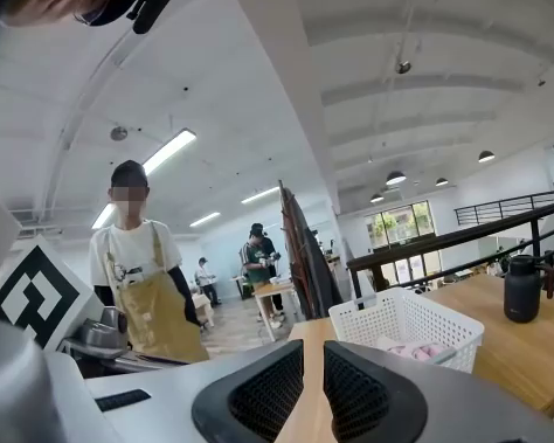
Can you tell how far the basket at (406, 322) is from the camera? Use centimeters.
39.8 cm
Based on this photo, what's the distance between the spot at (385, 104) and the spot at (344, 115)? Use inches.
36.3 in
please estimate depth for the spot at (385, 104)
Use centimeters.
307.2 cm
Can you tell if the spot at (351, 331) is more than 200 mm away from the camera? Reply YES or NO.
YES
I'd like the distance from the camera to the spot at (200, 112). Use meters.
2.708 m
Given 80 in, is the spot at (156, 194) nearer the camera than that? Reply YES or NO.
NO
